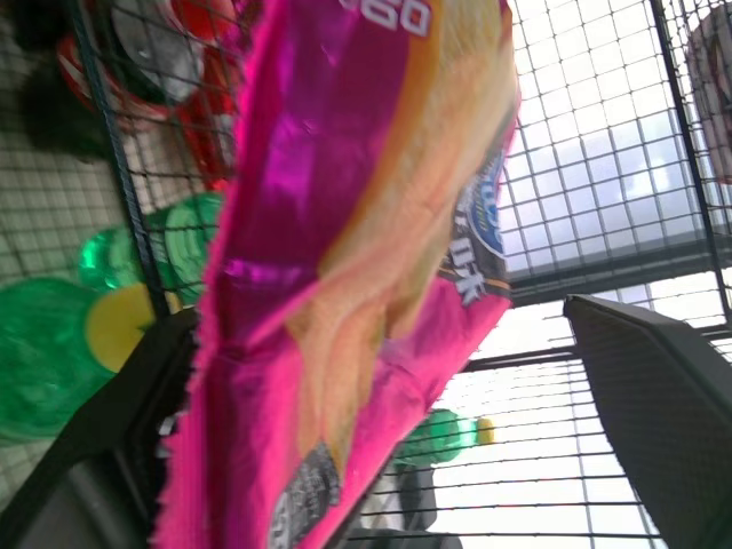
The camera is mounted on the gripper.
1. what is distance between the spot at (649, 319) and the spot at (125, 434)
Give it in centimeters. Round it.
Just about 8 cm.
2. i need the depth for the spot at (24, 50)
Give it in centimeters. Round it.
28 cm or so.
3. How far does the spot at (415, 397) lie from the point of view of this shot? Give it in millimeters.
Close to 112 mm.
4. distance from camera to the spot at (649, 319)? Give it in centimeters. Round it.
8 cm from the camera.
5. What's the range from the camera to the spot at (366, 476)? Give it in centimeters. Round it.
It's about 9 cm away.
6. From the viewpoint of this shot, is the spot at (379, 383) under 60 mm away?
no
